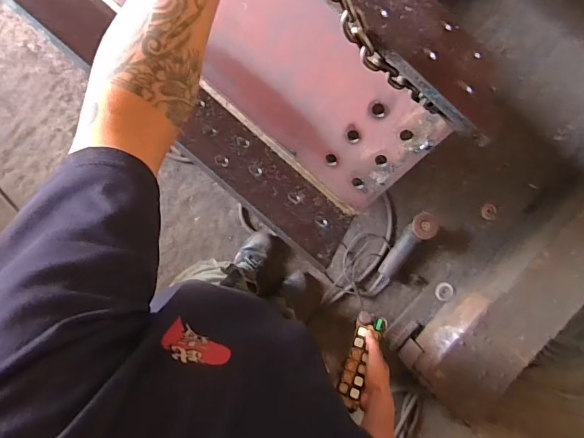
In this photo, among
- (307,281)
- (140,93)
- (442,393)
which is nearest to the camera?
(140,93)

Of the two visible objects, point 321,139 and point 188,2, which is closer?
point 188,2

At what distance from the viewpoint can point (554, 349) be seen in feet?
4.98

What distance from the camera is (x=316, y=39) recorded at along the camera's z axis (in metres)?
0.77

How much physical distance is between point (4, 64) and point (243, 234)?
964mm

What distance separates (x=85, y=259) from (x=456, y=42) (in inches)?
28.46

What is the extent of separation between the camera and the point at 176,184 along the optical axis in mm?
1583

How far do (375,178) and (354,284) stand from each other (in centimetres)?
72.6

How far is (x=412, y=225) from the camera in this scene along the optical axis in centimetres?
147.7

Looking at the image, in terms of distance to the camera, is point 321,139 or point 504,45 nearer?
point 321,139

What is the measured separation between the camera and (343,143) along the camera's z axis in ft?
2.86

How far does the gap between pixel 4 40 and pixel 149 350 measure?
1.61 meters

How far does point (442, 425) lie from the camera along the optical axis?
5.208ft

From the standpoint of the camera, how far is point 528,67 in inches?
63.09

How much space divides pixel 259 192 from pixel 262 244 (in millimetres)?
656

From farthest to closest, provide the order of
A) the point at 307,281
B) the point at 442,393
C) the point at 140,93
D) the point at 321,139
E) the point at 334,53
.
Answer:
1. the point at 307,281
2. the point at 442,393
3. the point at 321,139
4. the point at 334,53
5. the point at 140,93

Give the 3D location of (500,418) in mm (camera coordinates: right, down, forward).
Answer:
(767, 731, 1555)

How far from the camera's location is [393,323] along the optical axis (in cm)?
155.0

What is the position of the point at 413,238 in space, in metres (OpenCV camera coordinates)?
(0.420, 0.067, 1.480)

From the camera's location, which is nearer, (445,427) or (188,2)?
(188,2)

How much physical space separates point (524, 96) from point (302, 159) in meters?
1.15

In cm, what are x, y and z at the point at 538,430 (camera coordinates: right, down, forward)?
(93.2, 79.8, 159.9)

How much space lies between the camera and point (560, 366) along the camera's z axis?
1533 mm
